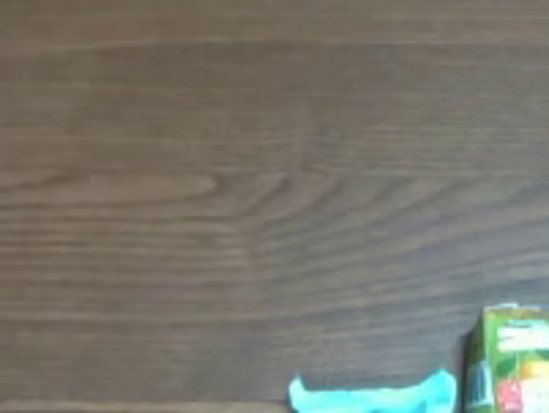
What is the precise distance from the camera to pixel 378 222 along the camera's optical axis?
1.542 ft

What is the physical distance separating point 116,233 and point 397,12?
0.205 m

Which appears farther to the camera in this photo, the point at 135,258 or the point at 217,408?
the point at 135,258

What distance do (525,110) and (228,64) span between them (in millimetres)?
172

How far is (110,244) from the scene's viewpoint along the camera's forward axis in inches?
18.95

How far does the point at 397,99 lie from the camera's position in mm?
499

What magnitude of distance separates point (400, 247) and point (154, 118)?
0.509 ft

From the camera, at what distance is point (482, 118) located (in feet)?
1.603

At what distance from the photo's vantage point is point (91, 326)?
1.522 feet

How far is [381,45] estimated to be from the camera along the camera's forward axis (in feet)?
1.694

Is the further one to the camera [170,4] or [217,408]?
[170,4]

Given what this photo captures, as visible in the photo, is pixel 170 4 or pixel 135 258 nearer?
pixel 135 258

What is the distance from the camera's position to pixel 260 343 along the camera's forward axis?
17.73 inches

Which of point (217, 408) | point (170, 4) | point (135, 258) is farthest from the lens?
point (170, 4)

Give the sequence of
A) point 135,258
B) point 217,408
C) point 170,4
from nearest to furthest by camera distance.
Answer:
point 217,408 → point 135,258 → point 170,4

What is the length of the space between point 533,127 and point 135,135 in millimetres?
220

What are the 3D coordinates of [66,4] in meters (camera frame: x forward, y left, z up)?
(0.549, 0.118, 0.119)

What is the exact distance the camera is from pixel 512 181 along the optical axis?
0.471 meters

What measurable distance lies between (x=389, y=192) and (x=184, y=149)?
4.49 inches

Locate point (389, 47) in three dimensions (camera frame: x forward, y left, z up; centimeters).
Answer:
(51.5, -6.8, 9.3)

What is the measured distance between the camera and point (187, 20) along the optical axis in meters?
0.536

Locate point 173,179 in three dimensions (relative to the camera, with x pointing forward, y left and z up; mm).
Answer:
(494, 51, 15)

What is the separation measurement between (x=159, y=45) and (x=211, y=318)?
16.9cm
